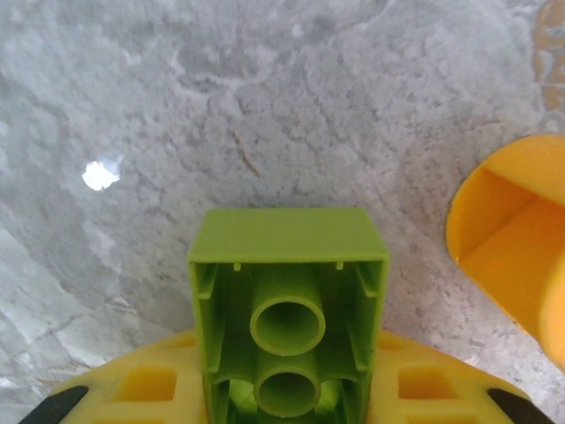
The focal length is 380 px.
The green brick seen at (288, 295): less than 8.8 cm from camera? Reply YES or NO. YES
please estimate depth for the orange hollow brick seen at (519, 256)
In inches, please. 2.7 in, roughly.
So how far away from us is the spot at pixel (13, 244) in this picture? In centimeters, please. Roughly 8.0 cm from the viewpoint.
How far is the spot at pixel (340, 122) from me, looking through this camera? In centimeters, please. The depth is 7.6 cm.
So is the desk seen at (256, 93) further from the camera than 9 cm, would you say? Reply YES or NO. NO
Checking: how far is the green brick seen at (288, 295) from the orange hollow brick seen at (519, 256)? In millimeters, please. Roughly 42 mm in a straight line.
